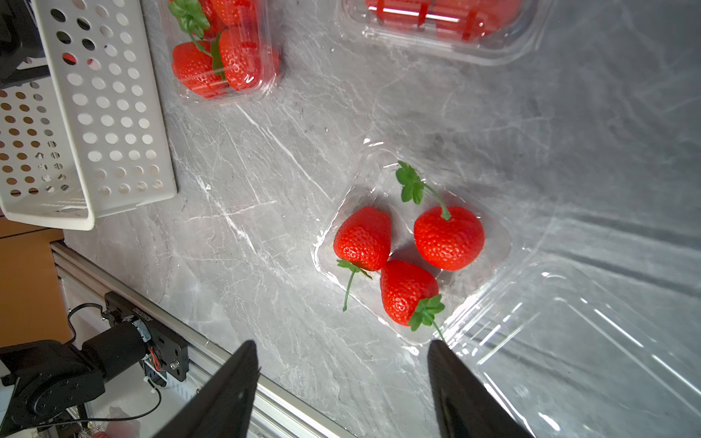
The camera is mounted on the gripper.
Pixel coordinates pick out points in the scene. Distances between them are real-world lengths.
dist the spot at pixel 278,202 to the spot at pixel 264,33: 12 centimetres.
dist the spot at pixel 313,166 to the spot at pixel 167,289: 30 centimetres.
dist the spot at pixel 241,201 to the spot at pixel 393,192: 15 centimetres.
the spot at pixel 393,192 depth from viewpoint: 18 centimetres.
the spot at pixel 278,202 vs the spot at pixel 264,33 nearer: The spot at pixel 264,33.
